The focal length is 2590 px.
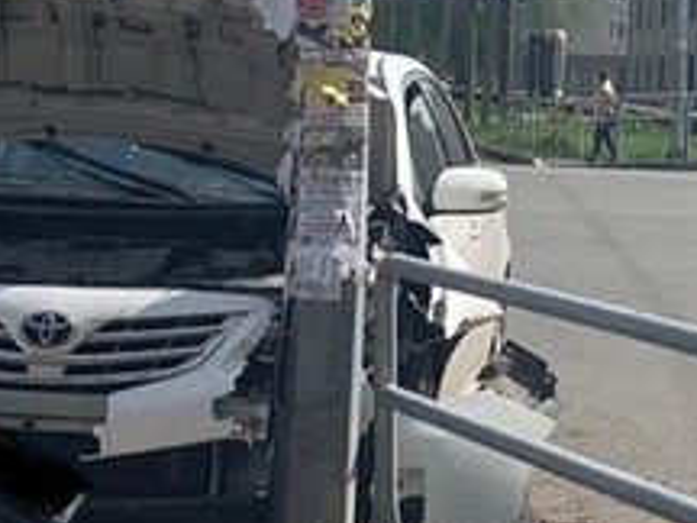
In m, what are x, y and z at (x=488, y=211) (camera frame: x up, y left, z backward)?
(0.17, -0.47, -8.74)

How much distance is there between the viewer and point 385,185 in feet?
27.6

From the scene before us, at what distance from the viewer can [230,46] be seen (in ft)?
27.1

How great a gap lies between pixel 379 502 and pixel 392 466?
0.11 meters

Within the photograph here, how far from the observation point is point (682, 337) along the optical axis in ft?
19.5

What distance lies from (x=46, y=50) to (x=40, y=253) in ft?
2.57

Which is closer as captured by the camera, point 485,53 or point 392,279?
point 392,279

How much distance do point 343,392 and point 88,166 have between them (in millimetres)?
1803

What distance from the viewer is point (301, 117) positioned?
729cm

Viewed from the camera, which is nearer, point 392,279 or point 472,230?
point 392,279

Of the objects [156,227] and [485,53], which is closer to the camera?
[156,227]

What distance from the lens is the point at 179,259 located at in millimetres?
7953

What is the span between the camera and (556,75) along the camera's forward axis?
24026mm

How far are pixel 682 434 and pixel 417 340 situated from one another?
3349mm

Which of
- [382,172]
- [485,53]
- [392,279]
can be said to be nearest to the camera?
[392,279]

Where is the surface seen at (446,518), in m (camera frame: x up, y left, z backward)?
(-0.74, -0.28, -7.46)

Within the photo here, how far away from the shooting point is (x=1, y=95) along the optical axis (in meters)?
8.58

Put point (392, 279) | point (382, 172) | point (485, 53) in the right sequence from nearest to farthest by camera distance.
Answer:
point (392, 279)
point (382, 172)
point (485, 53)

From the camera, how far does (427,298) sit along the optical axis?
7.88 metres

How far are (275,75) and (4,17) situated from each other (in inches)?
34.4

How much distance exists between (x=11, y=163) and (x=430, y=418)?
2274 mm

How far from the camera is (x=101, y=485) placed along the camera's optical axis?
7423mm

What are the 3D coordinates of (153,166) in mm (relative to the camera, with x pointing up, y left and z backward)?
(312, 640, -8577)
